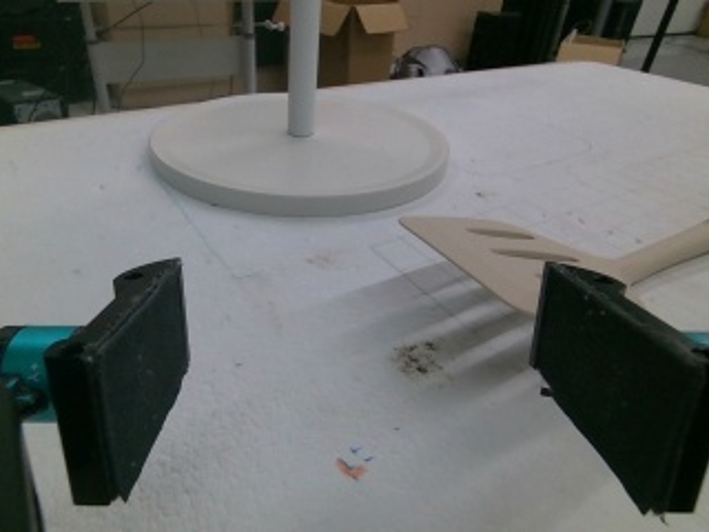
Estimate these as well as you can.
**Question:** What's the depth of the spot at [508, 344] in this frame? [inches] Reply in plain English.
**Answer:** In this image, the depth of the spot at [508, 344] is roughly 7.8 in.

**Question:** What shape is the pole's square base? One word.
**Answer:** Round

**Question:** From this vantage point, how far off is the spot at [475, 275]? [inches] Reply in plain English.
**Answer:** The distance between the lens and the spot at [475, 275] is 5.9 in.

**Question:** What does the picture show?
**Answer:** A robot gripper's two black fingers are over a marked white tabletop, with a beige slotted spatula and a round white base with a pole nearby.

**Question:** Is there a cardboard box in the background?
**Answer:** Yes, an open cardboard box is behind the table.

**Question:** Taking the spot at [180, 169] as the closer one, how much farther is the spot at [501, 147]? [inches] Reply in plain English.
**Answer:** The camera's distance to the spot at [501, 147] is greater than its distance to the spot at [180, 169] by 4.1 in.

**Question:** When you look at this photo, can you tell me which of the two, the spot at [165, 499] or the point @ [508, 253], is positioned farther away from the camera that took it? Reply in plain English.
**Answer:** Ranking the spot at [165, 499] and the point @ [508, 253] by depth, the farther comes out as the point @ [508, 253].

